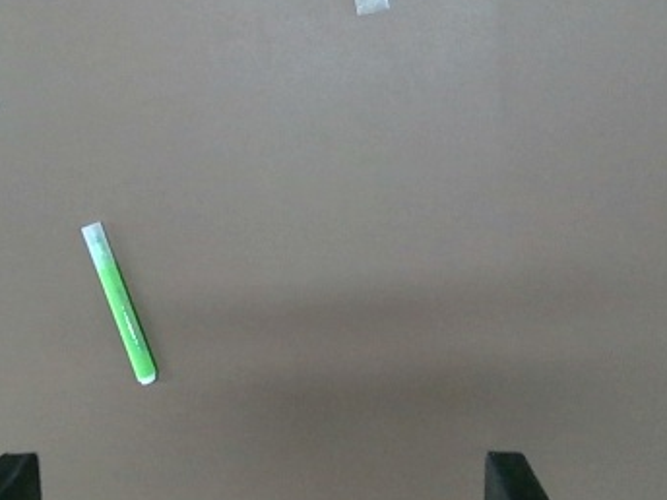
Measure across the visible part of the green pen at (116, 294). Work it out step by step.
Actual size ≈ 12.9 cm
Edges: (91, 226), (149, 382)
Apparent size = √((149 − 91)² + (382 − 226)²) = 166 px
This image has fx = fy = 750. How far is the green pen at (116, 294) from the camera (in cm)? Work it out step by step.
Depth = focal length × actual size ÷ apparent size = 750 × 12.9 ÷ 166 = 58.3 cm
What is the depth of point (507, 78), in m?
0.544
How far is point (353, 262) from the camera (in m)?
0.566
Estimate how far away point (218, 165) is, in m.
0.568
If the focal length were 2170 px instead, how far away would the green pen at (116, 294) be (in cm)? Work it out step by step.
Depth = focal length × actual size ÷ apparent size = 2170 × 12.9 ÷ 166 = 168.6 cm
